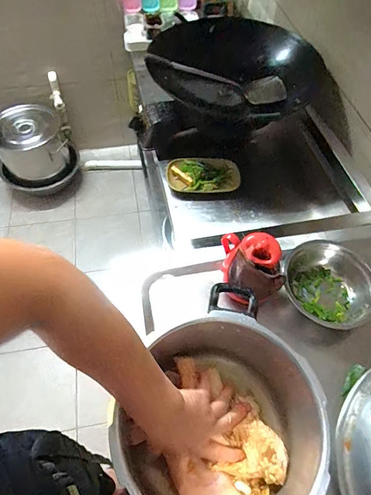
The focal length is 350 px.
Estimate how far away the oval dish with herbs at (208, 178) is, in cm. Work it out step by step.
Endpoints: (166, 176), (240, 176)
Actual span: about 20.5 cm
Span in pixels = 240 - 166 = 74 px
Depth = focal length * actual span / span in pixels = 350 * 20.5 / 74 = 97.0 cm
